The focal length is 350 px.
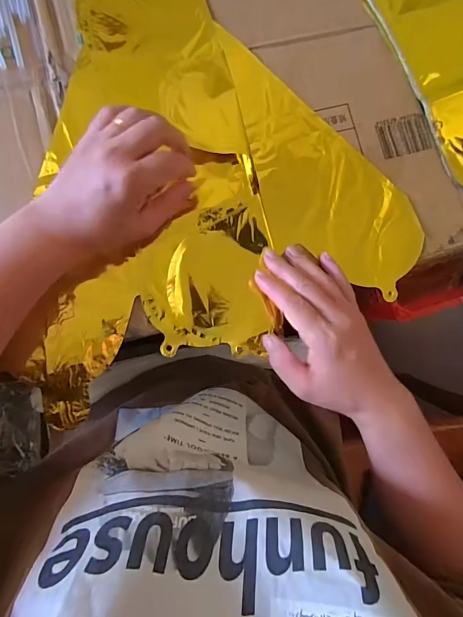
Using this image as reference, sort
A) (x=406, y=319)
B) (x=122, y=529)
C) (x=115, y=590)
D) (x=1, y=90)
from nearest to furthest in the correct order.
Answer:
1. (x=115, y=590)
2. (x=122, y=529)
3. (x=1, y=90)
4. (x=406, y=319)

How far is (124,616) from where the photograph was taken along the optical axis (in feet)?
0.55

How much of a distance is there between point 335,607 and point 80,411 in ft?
0.78

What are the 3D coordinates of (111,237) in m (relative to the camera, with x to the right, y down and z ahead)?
(-0.092, -0.056, 0.266)

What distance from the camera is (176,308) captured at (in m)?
0.31

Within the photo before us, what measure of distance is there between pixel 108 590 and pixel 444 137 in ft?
1.48

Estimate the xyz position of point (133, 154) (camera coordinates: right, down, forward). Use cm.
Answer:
(-7.1, -11.2, 24.6)

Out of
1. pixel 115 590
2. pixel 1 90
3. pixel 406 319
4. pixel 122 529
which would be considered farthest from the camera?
pixel 406 319

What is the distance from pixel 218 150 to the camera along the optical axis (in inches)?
12.63

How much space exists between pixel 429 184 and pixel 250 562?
14.31 inches

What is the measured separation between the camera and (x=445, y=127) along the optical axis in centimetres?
34.7

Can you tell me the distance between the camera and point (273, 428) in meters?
0.38

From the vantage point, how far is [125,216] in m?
0.26

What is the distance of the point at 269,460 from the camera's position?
0.34 m

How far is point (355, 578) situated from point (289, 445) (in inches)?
6.70

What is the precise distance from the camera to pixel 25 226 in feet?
0.80

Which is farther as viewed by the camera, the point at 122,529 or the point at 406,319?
the point at 406,319

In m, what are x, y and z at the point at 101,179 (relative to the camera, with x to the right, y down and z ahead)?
(-0.092, -0.092, 0.241)

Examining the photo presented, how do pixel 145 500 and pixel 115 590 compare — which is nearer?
pixel 115 590

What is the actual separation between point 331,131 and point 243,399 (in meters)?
0.30

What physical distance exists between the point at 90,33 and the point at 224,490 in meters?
0.41

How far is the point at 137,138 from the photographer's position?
24.4cm

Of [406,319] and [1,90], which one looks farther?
[406,319]
